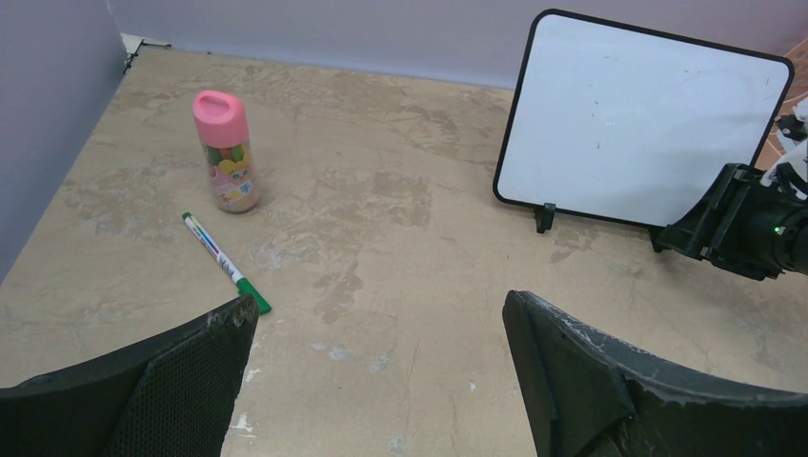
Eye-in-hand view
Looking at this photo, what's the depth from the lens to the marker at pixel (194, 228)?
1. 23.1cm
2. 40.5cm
2
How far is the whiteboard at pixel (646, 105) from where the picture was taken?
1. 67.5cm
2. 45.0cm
2
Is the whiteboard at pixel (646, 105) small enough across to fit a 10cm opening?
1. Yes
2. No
2
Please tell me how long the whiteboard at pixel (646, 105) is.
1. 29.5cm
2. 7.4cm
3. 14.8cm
1
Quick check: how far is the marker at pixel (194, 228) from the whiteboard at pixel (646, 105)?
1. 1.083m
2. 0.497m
2
